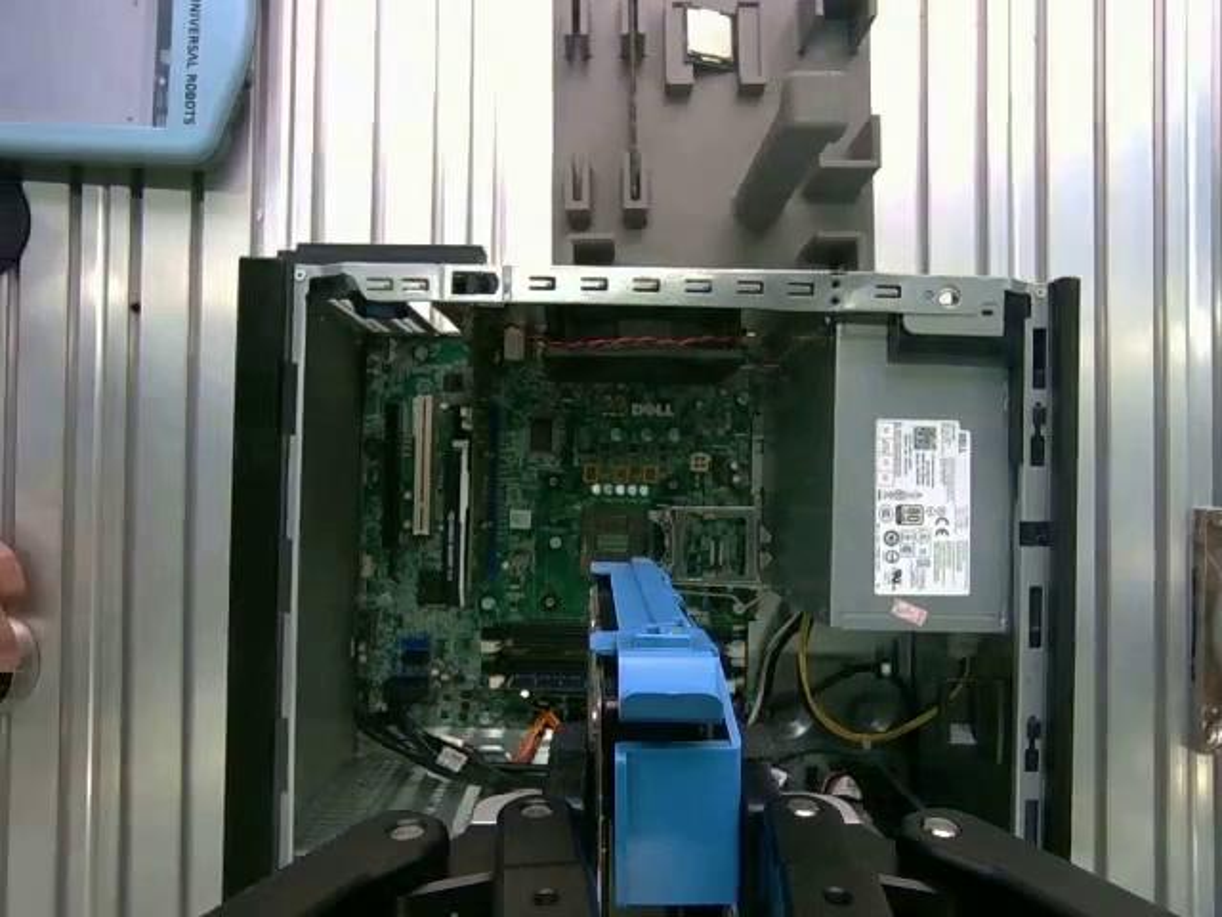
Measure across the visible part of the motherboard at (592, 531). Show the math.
Physical size ≈ 24.4 cm
Endpoints: (363, 522), (758, 539)
Size in the image = √((758 - 363)² + (539 - 522)²) = 395 px
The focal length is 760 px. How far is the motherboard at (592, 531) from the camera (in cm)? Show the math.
Depth = focal length · physical size / size in the image = 760 · 24.4 / 395 = 46.9 cm
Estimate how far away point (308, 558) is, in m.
0.346
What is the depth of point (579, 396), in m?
0.478
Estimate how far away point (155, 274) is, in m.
0.496
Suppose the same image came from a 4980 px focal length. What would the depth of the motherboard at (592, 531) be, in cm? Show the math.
Depth = focal length · physical size / size in the image = 4980 · 24.4 / 395 = 307.6 cm
